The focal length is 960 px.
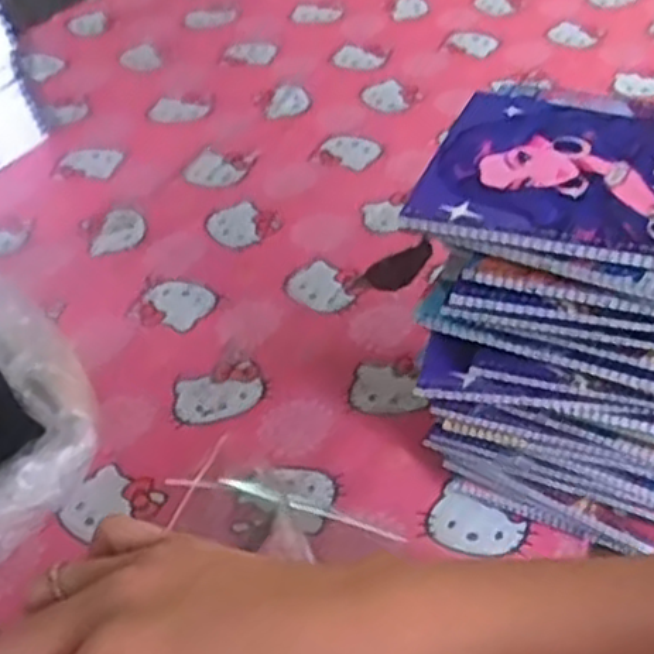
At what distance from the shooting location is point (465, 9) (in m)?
1.509

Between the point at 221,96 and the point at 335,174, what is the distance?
25.2 cm

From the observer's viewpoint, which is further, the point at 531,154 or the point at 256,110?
the point at 256,110

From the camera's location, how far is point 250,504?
0.781m

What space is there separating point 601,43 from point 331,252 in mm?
621

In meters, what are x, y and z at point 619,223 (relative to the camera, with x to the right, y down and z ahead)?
(0.168, -0.059, 0.544)

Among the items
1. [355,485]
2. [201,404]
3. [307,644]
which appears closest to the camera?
[307,644]

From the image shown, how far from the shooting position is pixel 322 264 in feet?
3.346

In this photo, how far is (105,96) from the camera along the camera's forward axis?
4.595ft

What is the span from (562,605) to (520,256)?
26.3cm

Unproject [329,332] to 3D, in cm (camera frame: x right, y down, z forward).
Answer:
(0.4, 0.6, 92.4)

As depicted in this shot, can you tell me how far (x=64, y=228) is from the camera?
3.701 feet

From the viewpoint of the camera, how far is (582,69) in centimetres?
135.8

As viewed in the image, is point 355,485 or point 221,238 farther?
point 221,238

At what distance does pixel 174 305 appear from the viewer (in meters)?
1.003

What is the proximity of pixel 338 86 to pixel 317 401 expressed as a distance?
2.023 feet

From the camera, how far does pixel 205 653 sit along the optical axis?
29.2 centimetres

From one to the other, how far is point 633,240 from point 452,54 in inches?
37.32

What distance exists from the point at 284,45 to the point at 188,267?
527 mm

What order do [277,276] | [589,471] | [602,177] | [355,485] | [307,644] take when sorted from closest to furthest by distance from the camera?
[307,644] < [602,177] < [589,471] < [355,485] < [277,276]

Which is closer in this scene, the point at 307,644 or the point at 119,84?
the point at 307,644

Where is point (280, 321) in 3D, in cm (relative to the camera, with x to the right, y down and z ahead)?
(-4.3, -0.4, 95.3)

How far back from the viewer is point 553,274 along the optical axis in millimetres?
554
